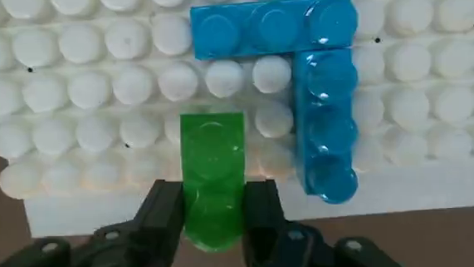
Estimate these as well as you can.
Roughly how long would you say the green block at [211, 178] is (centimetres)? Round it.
6 centimetres
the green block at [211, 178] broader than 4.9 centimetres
no
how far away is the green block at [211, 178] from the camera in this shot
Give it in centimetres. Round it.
13 centimetres
